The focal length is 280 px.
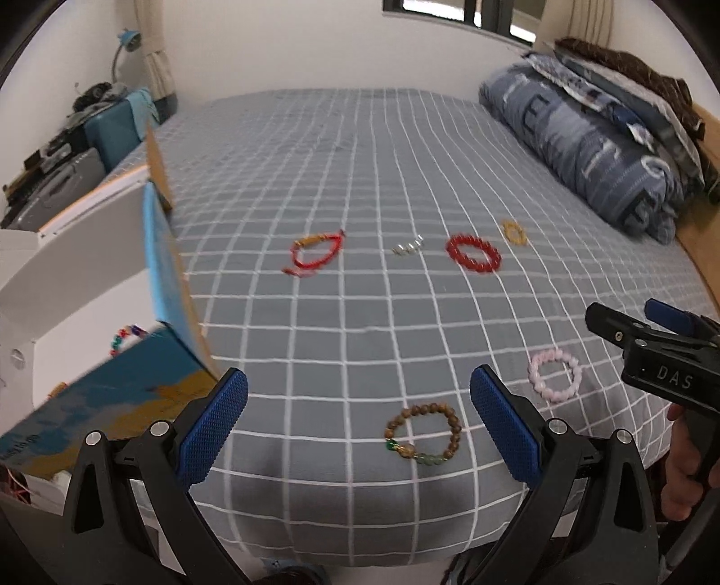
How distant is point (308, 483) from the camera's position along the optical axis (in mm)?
173

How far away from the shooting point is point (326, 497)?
0.548 feet

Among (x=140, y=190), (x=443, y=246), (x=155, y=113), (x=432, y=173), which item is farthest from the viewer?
(x=155, y=113)

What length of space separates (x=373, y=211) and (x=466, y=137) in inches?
24.19

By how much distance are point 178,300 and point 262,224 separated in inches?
8.22

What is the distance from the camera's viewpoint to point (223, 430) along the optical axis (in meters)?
0.08

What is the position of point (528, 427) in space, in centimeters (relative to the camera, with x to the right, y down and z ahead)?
(5.1, 4.0, 6.4)

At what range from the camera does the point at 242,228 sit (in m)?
0.37

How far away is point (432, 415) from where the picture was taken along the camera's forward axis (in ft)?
0.70

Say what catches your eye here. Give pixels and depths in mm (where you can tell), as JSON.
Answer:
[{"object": "open blue-and-yellow box", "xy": [167, 279]}, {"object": "bed", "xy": [360, 180], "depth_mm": 490}, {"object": "brown wooden bead bracelet", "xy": [423, 435]}]

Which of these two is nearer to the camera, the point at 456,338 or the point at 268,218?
the point at 456,338

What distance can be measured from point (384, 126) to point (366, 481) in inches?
34.91

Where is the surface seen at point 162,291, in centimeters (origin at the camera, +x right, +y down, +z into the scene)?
(-13.2, -0.2, 15.3)

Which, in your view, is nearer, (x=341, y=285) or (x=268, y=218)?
(x=341, y=285)

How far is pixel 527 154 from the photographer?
0.73m

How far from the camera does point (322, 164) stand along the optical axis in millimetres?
541

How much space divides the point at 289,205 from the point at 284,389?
301 millimetres

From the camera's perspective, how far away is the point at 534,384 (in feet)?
0.76
